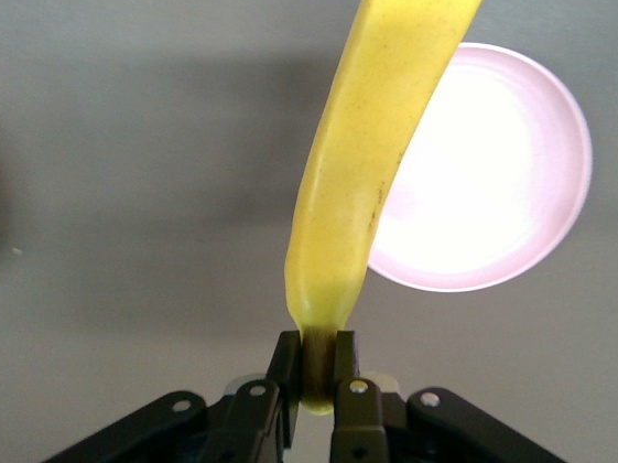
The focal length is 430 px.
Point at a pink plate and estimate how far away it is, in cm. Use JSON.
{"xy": [510, 186], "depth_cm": 33.7}
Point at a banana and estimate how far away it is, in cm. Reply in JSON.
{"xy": [398, 99], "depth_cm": 13.5}
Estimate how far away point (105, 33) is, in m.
0.33
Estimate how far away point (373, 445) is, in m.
0.09
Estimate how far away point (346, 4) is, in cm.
31.0
